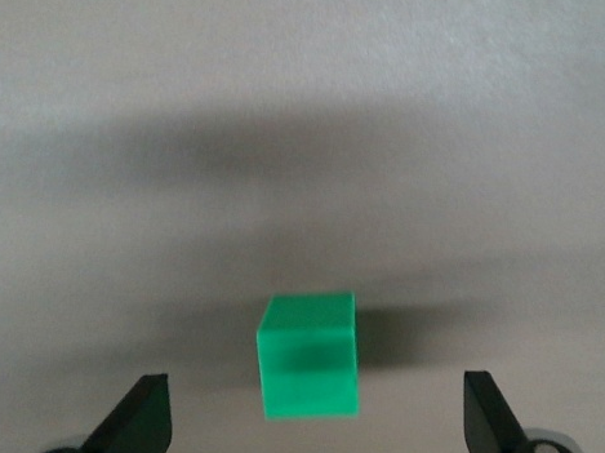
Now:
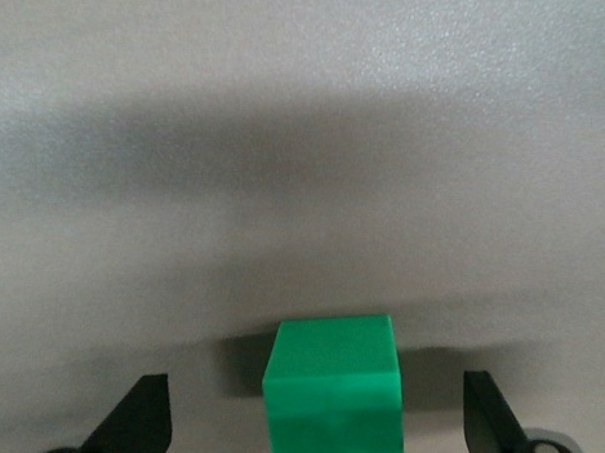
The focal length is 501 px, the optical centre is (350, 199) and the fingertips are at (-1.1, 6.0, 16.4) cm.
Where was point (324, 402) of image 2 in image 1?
[301, 348]
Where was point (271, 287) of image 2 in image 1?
[259, 259]
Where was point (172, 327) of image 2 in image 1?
[171, 292]
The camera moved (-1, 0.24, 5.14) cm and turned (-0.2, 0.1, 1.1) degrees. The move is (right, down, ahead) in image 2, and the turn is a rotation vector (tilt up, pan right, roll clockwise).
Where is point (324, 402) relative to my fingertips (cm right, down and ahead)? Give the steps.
Same point in image 1: (301, 348)
Lens distortion: small
With the camera's turn undone = (301, 348) rotated by (0.2, -0.1, -1.1) degrees = (303, 347)
Disparity in y = 347 − 402 = -55 px
Pixels from centre = 347 − 199 = 148 px
Depth = (focal length × move down − pixels from centre × move ahead) / disparity = (501 × 0.24 − 148 × 5.14) / (-55) = (120.24 − 760.72) / (-55) = -640.48 / (-55) = 11.6 cm
Right of the camera = (x − centre x) × depth / focal length = (324 − 350) × 11.6 / 501 = -0.6 cm
Down from the camera = (y − centre y) × depth / focal length = (402 − 199) × 11.6 / 501 = 4.7 cm
From the fingertips = (right, down, depth) − fingertips = (-0.6, 4.7, 11.6) − (-1.1, 6.0, 16.4) = (0.5, -1.3, -4.8) cm
Between the fingers? maybe
